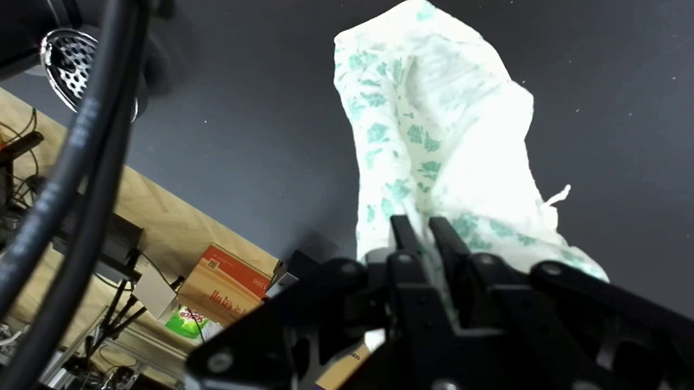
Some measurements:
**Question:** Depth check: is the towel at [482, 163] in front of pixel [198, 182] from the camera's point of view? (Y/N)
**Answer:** Y

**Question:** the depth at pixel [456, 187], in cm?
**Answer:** 17.5 cm

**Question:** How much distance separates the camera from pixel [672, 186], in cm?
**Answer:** 31.3 cm

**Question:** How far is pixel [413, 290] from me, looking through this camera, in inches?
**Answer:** 4.0 in

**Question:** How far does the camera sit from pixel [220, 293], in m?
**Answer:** 1.683 m

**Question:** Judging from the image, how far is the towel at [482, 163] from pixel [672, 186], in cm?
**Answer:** 23.7 cm

